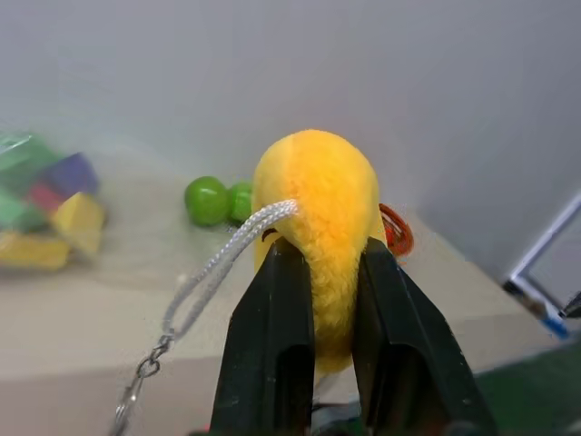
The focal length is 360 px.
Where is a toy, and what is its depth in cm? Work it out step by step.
Position in the image: (313, 168)
Opposite edges: (314, 130), (325, 373)
Apparent span = √((325 - 314)² + (373 - 130)²) = 243 px
Actual span ≈ 5.8 cm
Depth = focal length · actual span / apparent span = 360 · 5.8 / 243 = 8.6 cm
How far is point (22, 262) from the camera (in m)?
0.369
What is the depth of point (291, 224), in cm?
7.7
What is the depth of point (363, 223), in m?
0.080
